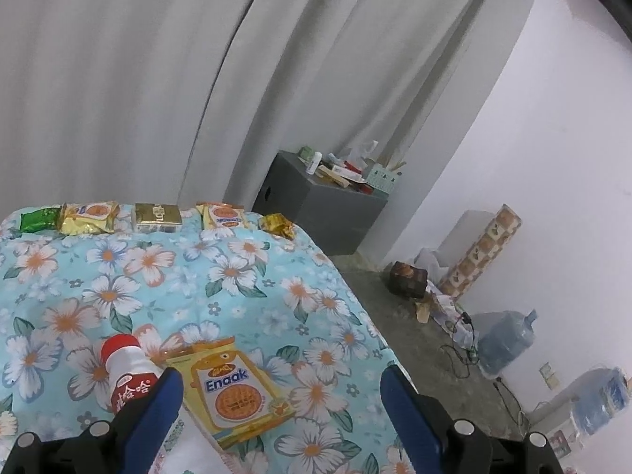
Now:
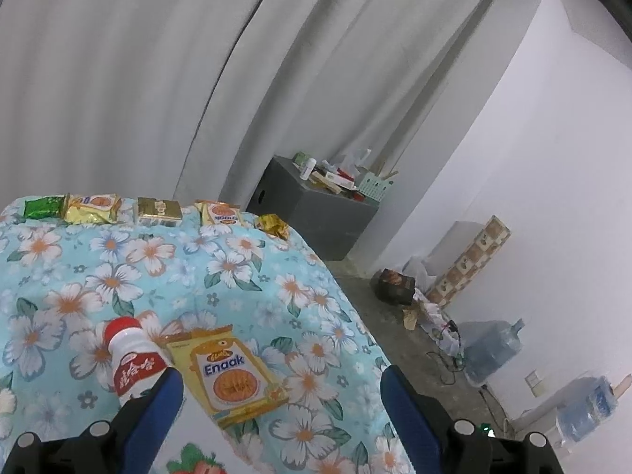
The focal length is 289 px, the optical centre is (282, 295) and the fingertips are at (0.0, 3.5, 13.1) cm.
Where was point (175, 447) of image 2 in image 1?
out of view
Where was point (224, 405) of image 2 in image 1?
[226, 423]
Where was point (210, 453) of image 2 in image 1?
out of view
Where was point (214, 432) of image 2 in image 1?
[213, 457]
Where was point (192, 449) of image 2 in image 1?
out of view
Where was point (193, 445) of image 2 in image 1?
[191, 473]
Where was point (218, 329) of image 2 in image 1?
[220, 341]
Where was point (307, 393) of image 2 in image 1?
[315, 404]
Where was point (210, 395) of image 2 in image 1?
[212, 412]
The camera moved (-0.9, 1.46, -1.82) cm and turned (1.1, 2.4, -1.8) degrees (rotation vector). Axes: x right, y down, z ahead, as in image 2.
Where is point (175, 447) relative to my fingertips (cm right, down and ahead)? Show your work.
Match in image 1: out of view, so can't triangulate
Depth by eye ~ 16.1 cm
Right of the camera ~ -7.1 cm
Down from the camera ~ 10.0 cm
Offset = (right, down, depth) - fingertips = (-7.1, 10.0, 16.1) - (0.0, 3.5, 13.1) = (-7.1, 6.5, 3.0) cm
Would the fingertips close on that exact spot? no
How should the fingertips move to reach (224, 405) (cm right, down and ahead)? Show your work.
Match in image 1: (226, 423)
Lens distortion: too large to triangulate
Depth by eye ~ 24.7 cm
Right of the camera ~ -5.3 cm
Down from the camera ~ 10.1 cm
Offset = (right, down, depth) - fingertips = (-5.3, 10.1, 24.7) - (0.0, 3.5, 13.1) = (-5.3, 6.6, 11.6) cm
Would the fingertips close on that exact spot? no
